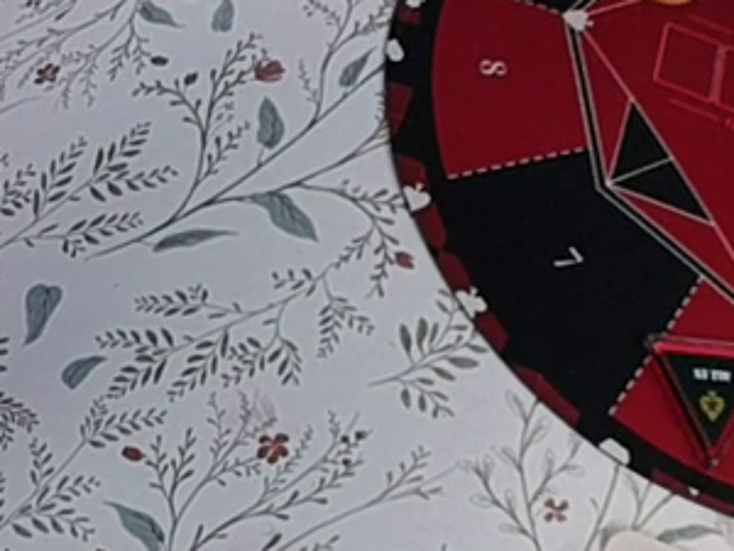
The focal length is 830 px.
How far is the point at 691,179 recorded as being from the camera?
0.41 metres

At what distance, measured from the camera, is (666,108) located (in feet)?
1.41

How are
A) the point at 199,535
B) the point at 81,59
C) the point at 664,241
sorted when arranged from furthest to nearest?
the point at 81,59 > the point at 664,241 > the point at 199,535

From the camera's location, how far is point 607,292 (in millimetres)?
387

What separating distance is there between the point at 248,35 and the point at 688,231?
0.844 feet

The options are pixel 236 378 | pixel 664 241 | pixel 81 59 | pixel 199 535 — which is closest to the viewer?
pixel 199 535

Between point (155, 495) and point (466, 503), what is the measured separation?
136 millimetres

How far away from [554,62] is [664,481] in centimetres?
22.8

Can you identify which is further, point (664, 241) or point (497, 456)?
point (664, 241)

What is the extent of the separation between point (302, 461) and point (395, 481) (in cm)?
4.1

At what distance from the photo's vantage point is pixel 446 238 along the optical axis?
397 mm

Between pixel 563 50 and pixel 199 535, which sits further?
pixel 563 50

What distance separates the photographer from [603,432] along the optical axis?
1.186 feet

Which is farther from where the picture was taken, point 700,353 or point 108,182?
point 108,182

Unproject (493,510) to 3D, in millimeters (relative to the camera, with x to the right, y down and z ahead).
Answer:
(55, 101, 349)

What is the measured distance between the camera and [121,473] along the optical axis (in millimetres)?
353

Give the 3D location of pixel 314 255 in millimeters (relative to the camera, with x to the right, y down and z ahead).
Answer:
(-25, -9, 396)

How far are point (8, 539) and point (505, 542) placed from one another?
0.22m

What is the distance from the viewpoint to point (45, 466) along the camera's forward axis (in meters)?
0.35

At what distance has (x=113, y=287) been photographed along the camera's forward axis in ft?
1.27

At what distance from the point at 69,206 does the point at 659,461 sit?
31.1 cm

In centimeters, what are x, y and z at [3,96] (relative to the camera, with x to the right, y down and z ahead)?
(-20.4, -10.2, 43.2)

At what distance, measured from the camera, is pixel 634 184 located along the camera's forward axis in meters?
0.41
